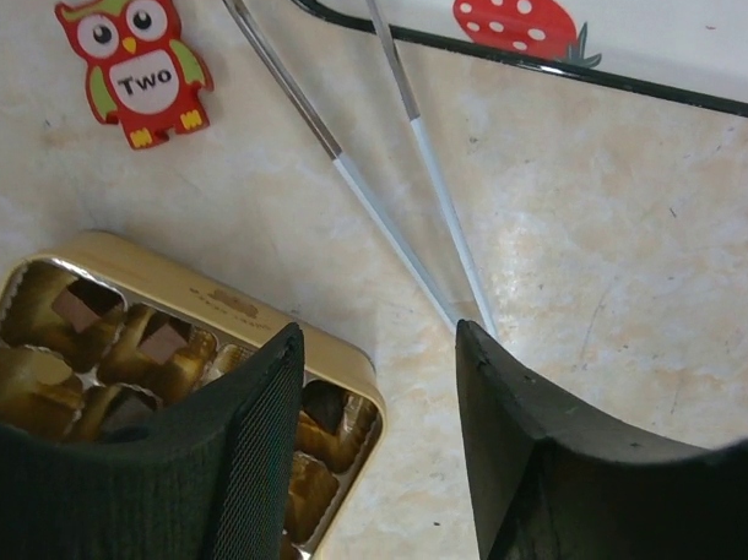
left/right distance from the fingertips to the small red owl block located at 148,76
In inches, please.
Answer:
4.2 to the left
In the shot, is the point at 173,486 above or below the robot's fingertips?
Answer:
below
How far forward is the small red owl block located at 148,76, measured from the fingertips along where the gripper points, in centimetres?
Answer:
14.1
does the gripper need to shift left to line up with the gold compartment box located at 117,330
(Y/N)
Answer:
Y
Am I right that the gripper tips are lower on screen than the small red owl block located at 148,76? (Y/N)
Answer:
Y
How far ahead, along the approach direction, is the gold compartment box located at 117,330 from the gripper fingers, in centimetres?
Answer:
5.0
